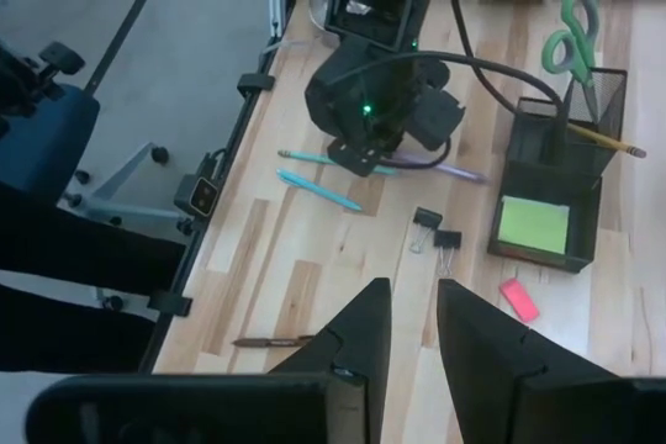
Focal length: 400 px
[request] If the photo were rotated 180 degrees, which side of the green-handled scissors seen at 576,36 would the black binder clips seen at 440,237 be on, left or right?
(a) left
(b) right
[reply] b
[request] If the robot grabbed the green-handled scissors seen at 576,36 when it meant to grab the black binder clips seen at 440,237, did it err to the left or right?
(a) right
(b) left
[reply] a
[request] Sweeping upward from the bottom border of the picture, would the green-handled scissors seen at 576,36 be reached after the black binder clips seen at 440,237?
(a) yes
(b) no
[reply] a
[request] Moving the organizer seen at 558,185 away from the photo's centre by pushing: which side is the pusher on, right or left?
(a) right
(b) left
[reply] b
